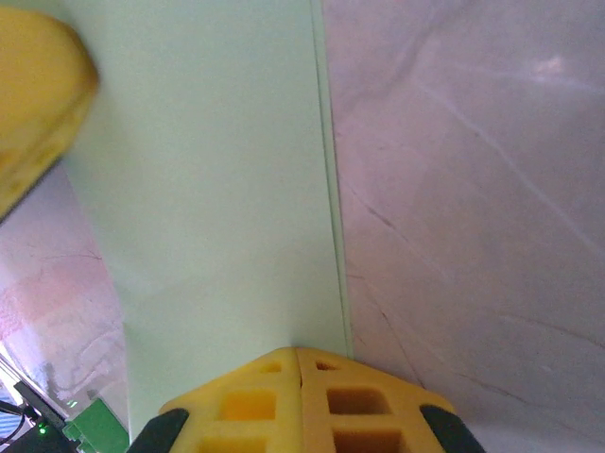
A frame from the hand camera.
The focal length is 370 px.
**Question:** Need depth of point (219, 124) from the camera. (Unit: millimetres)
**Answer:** 73 mm.

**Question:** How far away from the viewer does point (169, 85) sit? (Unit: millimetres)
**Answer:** 75 mm.

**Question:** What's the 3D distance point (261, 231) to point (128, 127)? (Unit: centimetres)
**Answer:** 4.3 cm.

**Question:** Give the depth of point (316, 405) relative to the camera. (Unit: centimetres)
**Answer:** 6.4 cm.

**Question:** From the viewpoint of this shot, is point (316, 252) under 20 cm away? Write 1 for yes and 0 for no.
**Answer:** 1

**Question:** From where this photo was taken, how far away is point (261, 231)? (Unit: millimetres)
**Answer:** 80 mm.

